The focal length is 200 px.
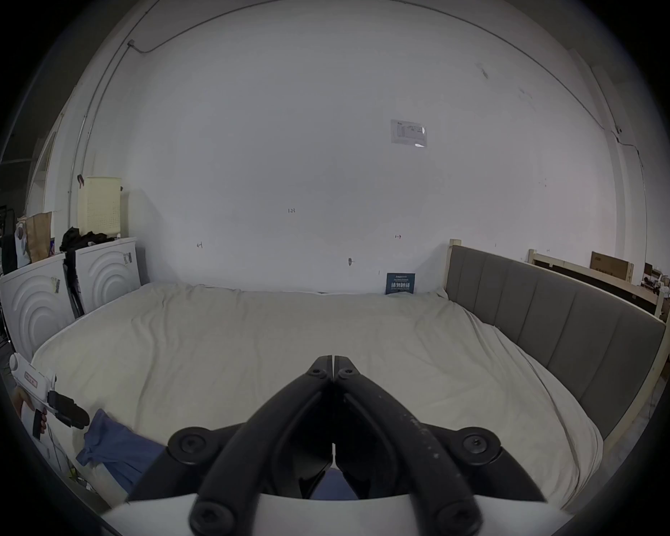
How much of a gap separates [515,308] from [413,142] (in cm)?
101.4

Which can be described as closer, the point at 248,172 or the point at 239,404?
the point at 239,404

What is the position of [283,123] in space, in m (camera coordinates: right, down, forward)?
(-0.306, -0.843, 0.982)

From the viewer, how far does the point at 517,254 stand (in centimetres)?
111.0

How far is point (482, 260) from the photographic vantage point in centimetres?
73.7

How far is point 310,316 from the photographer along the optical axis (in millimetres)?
826

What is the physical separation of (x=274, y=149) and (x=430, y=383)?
50.61 inches

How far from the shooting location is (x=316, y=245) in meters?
1.136

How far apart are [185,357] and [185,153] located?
1312 millimetres

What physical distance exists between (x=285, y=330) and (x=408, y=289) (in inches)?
31.13

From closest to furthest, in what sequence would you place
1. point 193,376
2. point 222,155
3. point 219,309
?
point 193,376 < point 219,309 < point 222,155

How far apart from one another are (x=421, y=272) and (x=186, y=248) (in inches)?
60.61

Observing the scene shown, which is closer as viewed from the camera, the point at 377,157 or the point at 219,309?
the point at 219,309

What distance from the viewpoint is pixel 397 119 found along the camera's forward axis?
96.6cm

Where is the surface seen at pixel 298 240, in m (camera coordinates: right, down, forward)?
(-0.207, -0.155, 1.132)

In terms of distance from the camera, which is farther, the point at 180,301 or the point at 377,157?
the point at 377,157

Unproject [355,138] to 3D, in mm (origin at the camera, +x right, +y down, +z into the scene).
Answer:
(115, -730, 1003)

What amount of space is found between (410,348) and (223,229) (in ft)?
3.850

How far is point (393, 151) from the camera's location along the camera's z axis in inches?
39.93

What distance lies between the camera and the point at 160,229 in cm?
112.6

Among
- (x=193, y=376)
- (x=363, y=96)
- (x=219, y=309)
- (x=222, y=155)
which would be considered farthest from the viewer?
(x=222, y=155)

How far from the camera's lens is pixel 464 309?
0.806m

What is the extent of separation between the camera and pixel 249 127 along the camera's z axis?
3.227 feet
